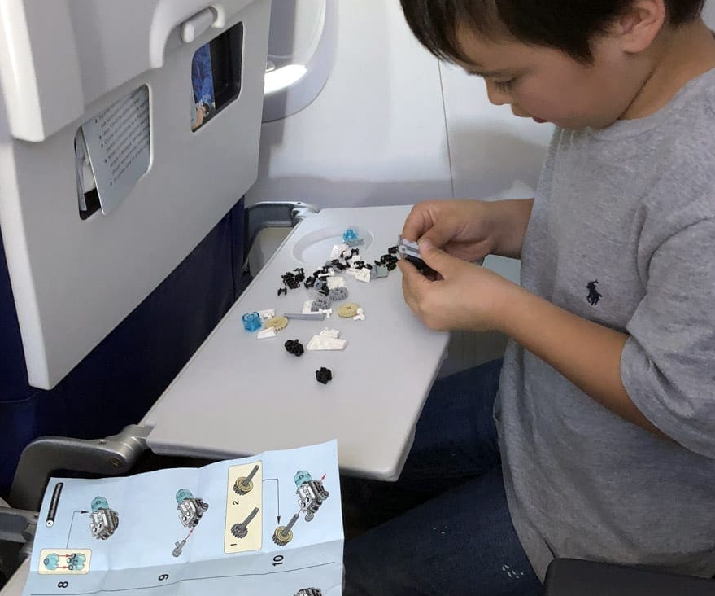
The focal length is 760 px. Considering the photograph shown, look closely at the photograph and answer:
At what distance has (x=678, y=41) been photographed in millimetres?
582

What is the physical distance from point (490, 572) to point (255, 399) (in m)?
0.28

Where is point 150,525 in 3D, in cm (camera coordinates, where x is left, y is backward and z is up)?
(14, -53, -16)

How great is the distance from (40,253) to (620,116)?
18.2 inches

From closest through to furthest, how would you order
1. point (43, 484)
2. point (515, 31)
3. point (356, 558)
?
point (515, 31) < point (43, 484) < point (356, 558)

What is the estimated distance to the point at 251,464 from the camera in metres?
0.55

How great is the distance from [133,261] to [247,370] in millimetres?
142

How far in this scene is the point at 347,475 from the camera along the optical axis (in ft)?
1.89

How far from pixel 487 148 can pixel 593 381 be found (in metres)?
0.52

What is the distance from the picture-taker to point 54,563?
51 cm

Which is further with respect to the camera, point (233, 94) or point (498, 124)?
point (498, 124)

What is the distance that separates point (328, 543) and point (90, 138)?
0.34m

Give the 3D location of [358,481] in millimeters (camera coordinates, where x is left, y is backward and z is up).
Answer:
(-1, -1082, -259)

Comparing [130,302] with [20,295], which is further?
[130,302]

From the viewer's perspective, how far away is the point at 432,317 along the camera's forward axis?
687mm

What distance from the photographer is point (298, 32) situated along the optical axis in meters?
1.03

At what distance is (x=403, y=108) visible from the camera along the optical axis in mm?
1044

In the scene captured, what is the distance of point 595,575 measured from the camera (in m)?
0.51

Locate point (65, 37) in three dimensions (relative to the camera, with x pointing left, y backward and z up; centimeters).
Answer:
(18, -46, 16)

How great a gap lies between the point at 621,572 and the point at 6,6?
516 millimetres

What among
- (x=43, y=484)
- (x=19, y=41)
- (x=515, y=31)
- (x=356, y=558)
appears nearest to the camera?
(x=19, y=41)

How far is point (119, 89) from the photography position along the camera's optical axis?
1.87ft

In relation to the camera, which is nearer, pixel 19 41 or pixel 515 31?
pixel 19 41
